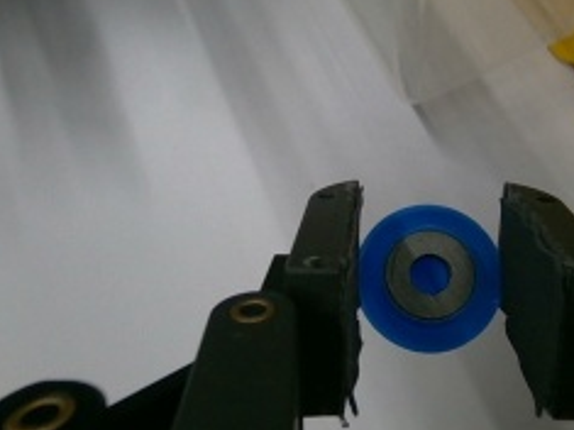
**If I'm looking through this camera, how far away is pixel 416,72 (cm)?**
That's 16.2 centimeters.

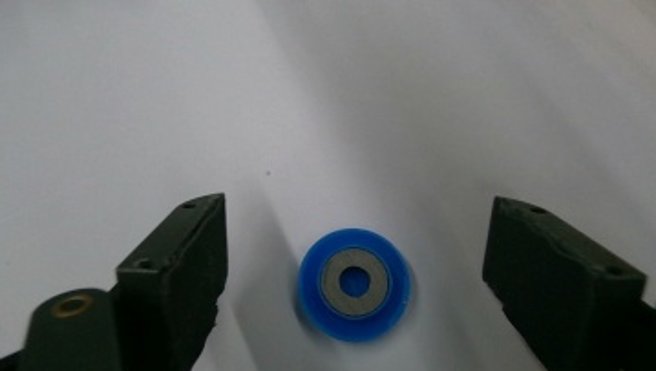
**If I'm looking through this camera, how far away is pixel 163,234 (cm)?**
That's 7.3 centimeters.

